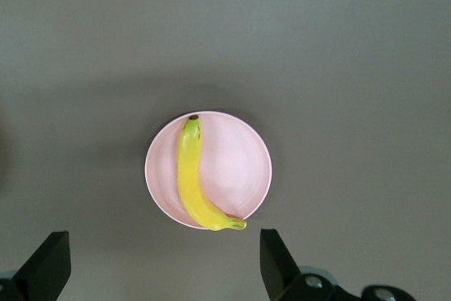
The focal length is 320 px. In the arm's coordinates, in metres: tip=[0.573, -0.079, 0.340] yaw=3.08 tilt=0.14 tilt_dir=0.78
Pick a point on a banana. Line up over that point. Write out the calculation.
Banana: pixel (192, 184)
Spot straight below the gripper: (198, 106)
Gap right in the image ≈ -0.008 m
Gap up in the image ≈ -0.117 m
Image right, in the arm's axes = (cos(yaw), sin(yaw)) = (cos(3.08), sin(3.08)) = (-0.998, 0.062)
Image up, in the arm's axes = (-sin(yaw), cos(yaw)) = (-0.062, -0.998)
Move = gap right × image right + gap up × image up = -0.008 × (-0.998, 0.062) + (-0.117) × (-0.062, -0.998) = (0.015, 0.116) m
New position = tip + move = (0.573, -0.079) + (0.015, 0.116) = (0.588, 0.037) m
Length of the move = √(0.015² + 0.116²) = 0.117 m
Already lined up (within 0.02 m)? 0.117 ≥ 0.02, so no
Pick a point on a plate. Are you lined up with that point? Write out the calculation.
Plate: pixel (242, 164)
Spot straight below the gripper: (198, 106)
Gap right in the image ≈ 0.069 m
Gap up in the image ≈ -0.092 m
Image right, in the arm's axes = (cos(yaw), sin(yaw)) = (cos(3.08), sin(3.08)) = (-0.998, 0.062)
Image up, in the arm's axes = (-sin(yaw), cos(yaw)) = (-0.062, -0.998)
Move = gap right × image right + gap up × image up = 0.069 × (-0.998, 0.062) + (-0.092) × (-0.062, -0.998) = (-0.063, 0.096) m
New position = tip + move = (0.573, -0.079) + (-0.063, 0.096) = (0.510, 0.017) m
Length of the move = √((-0.063)² + 0.096²) = 0.115 m
Lined up (within 0.02 m)? 0.115 ≥ 0.02, so no
